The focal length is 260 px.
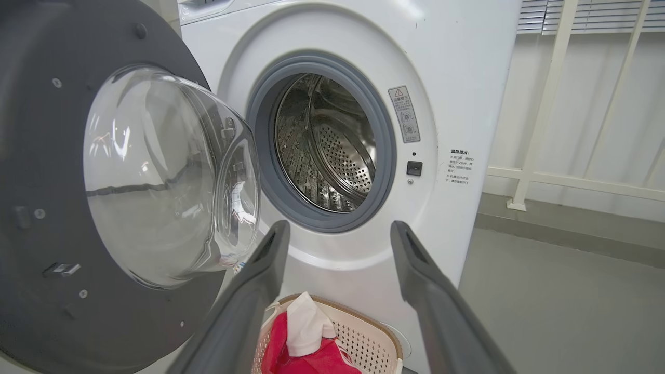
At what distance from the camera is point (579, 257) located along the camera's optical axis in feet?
2.930

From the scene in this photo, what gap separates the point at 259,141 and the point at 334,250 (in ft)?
0.948

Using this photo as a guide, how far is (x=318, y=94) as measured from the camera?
0.763 m

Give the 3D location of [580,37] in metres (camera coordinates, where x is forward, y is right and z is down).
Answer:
(0.865, 0.926, -0.550)

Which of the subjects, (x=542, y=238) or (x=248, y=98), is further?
(x=542, y=238)

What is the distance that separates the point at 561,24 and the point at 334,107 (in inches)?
32.07

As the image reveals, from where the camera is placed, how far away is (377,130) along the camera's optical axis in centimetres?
40.1

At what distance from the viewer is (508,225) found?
104.4cm

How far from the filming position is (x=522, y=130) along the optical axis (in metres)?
1.045

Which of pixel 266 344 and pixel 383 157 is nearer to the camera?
pixel 383 157

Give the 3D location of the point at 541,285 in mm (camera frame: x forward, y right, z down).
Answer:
(774, 673, 311)

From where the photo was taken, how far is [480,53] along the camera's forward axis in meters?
0.291

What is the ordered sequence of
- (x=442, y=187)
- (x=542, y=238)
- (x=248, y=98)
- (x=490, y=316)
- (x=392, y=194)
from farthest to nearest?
1. (x=542, y=238)
2. (x=490, y=316)
3. (x=248, y=98)
4. (x=392, y=194)
5. (x=442, y=187)

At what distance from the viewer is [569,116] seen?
3.146 feet

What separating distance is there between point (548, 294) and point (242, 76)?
1.027 meters

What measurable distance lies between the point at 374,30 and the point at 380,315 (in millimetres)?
502

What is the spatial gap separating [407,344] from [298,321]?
222 mm

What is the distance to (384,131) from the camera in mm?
399

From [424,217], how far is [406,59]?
0.763 feet

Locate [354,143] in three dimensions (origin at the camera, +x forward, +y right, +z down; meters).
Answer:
(0.804, 0.080, -0.138)

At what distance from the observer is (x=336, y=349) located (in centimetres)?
52.5

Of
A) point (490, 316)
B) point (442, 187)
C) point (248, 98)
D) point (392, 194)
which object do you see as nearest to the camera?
point (442, 187)

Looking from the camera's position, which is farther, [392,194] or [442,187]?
[392,194]
